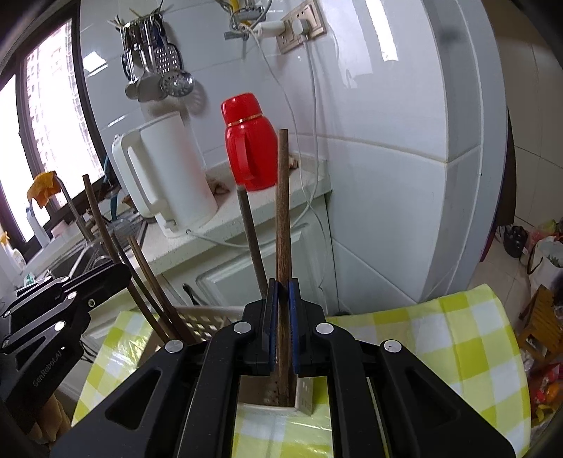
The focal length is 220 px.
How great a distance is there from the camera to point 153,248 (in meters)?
0.42

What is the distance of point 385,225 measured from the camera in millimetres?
388

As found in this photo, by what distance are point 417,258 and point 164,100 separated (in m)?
0.86

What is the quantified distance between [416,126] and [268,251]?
0.43 meters

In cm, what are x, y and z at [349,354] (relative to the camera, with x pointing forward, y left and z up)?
(6.2, -2.2, -4.1)

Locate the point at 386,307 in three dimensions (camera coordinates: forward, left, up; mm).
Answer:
(498, -271, -194)

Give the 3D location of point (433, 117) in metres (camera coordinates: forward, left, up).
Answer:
(0.194, -0.189, 0.144)

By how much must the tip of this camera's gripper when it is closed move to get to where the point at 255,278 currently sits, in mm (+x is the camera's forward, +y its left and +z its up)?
(428, 73, -82)

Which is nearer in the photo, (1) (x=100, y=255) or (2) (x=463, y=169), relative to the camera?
(2) (x=463, y=169)

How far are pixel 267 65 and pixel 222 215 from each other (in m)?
0.43

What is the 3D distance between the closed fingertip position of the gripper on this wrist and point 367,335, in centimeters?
20.8

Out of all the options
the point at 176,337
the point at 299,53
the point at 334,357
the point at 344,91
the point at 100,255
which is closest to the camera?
the point at 334,357

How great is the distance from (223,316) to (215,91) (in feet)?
2.35

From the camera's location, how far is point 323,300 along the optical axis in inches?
29.22

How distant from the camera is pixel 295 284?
11.4cm

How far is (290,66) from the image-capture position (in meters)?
0.39

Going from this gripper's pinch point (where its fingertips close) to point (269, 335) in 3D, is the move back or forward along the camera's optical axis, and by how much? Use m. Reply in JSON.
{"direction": "back", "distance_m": 0.055}

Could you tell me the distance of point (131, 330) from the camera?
358 millimetres

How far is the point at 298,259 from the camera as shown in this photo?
59.8cm

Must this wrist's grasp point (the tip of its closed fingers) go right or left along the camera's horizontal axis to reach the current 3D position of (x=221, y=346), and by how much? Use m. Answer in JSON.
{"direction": "left", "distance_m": 0.022}

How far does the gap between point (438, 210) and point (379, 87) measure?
0.20 meters

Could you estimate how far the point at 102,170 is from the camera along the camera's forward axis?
74.7 centimetres

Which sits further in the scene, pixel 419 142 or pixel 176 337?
pixel 419 142

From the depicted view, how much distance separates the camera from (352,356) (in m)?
0.06

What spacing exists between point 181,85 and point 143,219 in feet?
1.42

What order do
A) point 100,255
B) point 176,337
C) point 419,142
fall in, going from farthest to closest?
point 100,255
point 419,142
point 176,337

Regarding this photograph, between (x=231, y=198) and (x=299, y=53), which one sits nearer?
(x=299, y=53)
